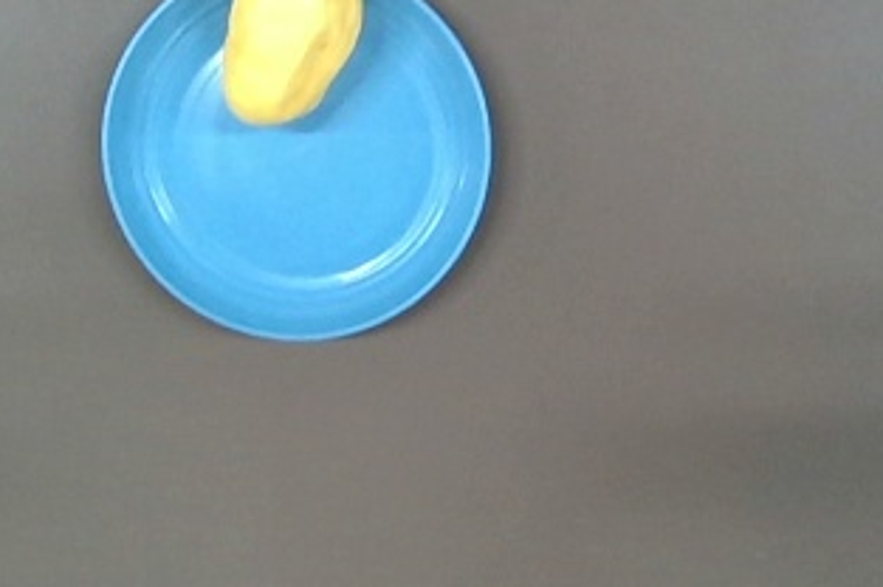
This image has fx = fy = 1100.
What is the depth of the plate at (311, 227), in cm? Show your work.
Physical span ≈ 20.1 cm
Opposite edges: (102, 149), (489, 149)
Apparent span = 489 - 102 = 387 px
Distance = focal length · physical span / apparent span = 1100 · 20.1 / 387 = 57.1 cm
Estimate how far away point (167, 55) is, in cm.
56.6
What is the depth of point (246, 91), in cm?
52.7
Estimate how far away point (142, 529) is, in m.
0.61
